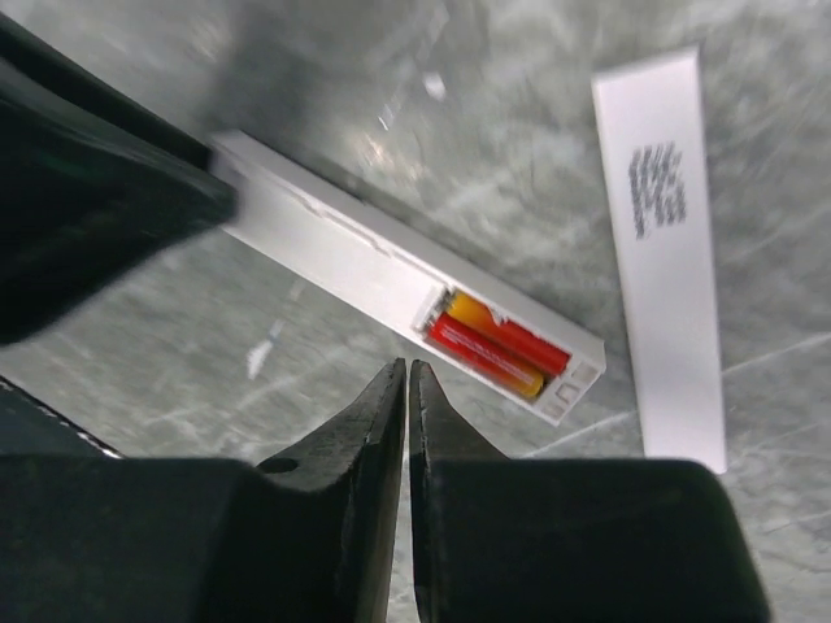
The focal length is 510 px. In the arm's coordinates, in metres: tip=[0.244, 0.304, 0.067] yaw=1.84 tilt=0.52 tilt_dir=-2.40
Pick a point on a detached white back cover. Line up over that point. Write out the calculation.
Detached white back cover: pixel (660, 247)
Where the gripper would land: (430, 331)
Offset right in the image ≈ 0.072 m
Offset up in the image ≈ 0.028 m
Image right, in the arm's axes = (cos(yaw), sin(yaw)) = (cos(1.84), sin(1.84)) = (-0.266, 0.964)
Image up, in the arm's axes = (-sin(yaw), cos(yaw)) = (-0.964, -0.266)
Move = offset right × image right + offset up × image up = 0.072 × (-0.266, 0.964) + 0.028 × (-0.964, -0.266) = (-0.046, 0.062) m
New position = tip + move = (0.244, 0.304) + (-0.046, 0.062) = (0.198, 0.366) m
Length of the move = √((-0.046)² + 0.062²) = 0.077 m
Lined up already (within 0.02 m)? 0.077 ≥ 0.02, so no
